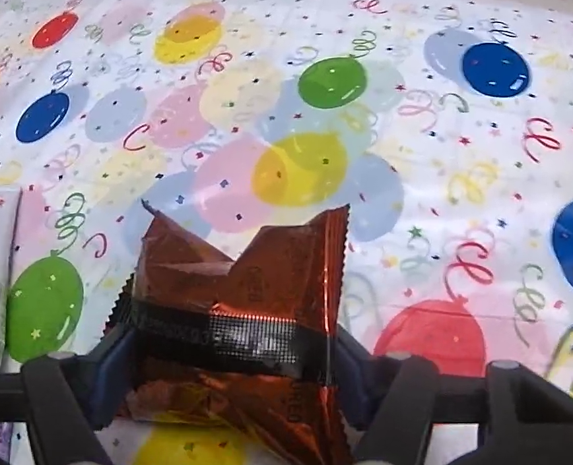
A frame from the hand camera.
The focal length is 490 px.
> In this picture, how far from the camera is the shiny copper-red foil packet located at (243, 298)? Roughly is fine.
128 mm
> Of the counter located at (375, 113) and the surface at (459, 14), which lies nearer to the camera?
the counter located at (375, 113)
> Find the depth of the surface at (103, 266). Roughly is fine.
211 mm
